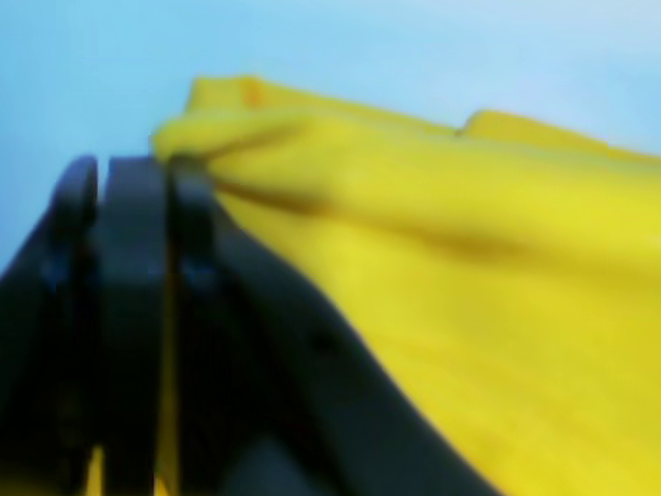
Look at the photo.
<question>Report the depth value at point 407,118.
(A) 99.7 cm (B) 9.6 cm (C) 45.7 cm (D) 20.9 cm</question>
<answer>(D) 20.9 cm</answer>
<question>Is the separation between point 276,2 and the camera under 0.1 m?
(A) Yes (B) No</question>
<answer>(B) No</answer>
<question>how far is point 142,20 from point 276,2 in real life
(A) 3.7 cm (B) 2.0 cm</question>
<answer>(A) 3.7 cm</answer>
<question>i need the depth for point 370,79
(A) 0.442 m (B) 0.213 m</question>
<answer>(B) 0.213 m</answer>
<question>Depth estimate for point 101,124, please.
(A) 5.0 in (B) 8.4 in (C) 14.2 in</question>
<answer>(B) 8.4 in</answer>
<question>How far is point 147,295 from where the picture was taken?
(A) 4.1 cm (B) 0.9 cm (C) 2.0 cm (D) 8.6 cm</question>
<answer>(D) 8.6 cm</answer>
